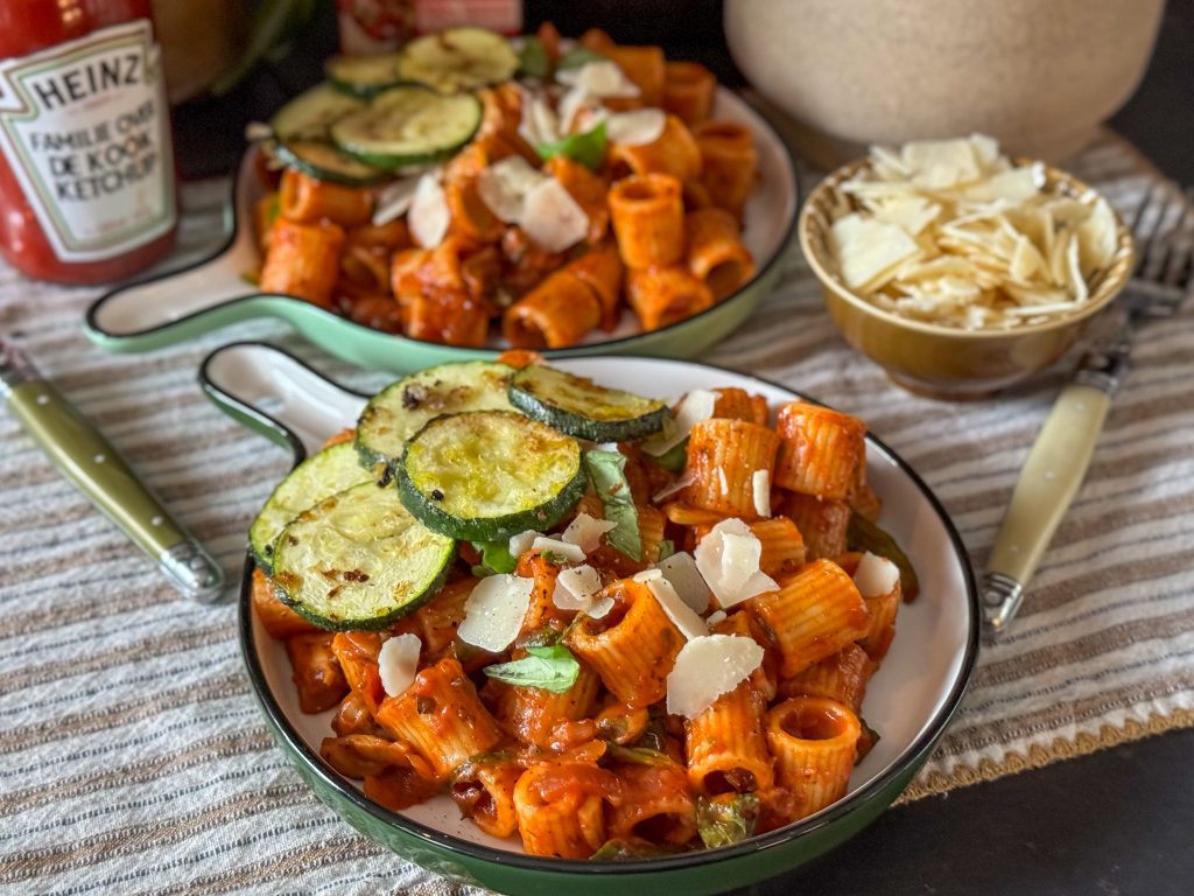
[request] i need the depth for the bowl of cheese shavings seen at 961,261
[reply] Around 623 mm.
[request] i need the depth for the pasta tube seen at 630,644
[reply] Around 477 mm.
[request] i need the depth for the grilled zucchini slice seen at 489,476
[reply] Around 505 mm.
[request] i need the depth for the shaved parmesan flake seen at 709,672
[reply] Around 477 mm.
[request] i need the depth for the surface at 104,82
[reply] Around 639 mm.
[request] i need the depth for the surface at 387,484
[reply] Around 518 mm.
